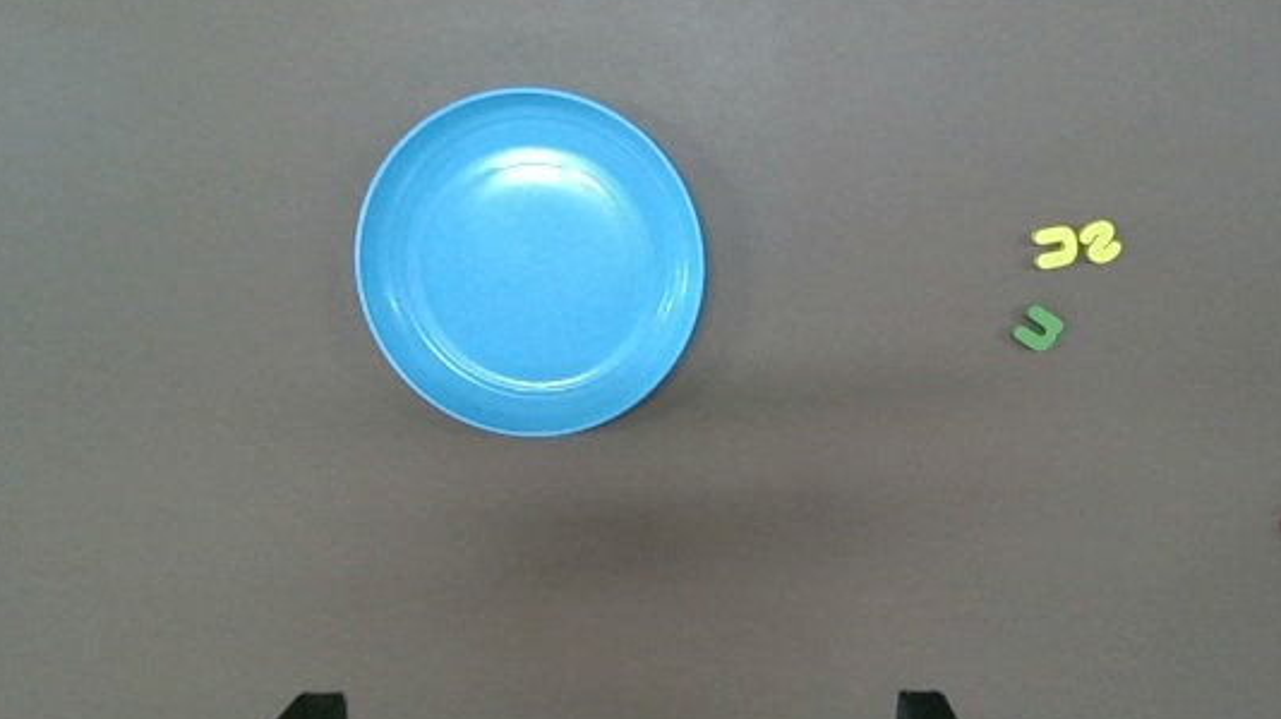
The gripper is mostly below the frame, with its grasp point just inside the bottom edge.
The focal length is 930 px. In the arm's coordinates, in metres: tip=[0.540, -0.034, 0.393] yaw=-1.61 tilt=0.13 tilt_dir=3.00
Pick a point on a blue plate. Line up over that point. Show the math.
Blue plate: at (528, 264)
Where the gripper would land: (674, 327)
Offset right in the picture ~ -0.085 m
Offset up in the picture ~ 0.037 m
Picture right, in the arm's axes = (cos(yaw), sin(yaw)) = (cos(-1.61), sin(-1.61)) = (-0.039, -0.999)
Picture up, in the arm's axes = (-sin(yaw), cos(yaw)) = (0.999, -0.039)
Move = offset right * picture right + offset up * picture up = -0.085 * (-0.039, -0.999) + 0.037 * (0.999, -0.039) = (0.040, 0.083) m
New position = tip + move = (0.540, -0.034) + (0.040, 0.083) = (0.580, 0.049) m
Distance to move = sqrt(0.040**2 + 0.083**2) = 0.092 m
Lined up before moving (within 0.02 m)? 0.092 >= 0.02, so no
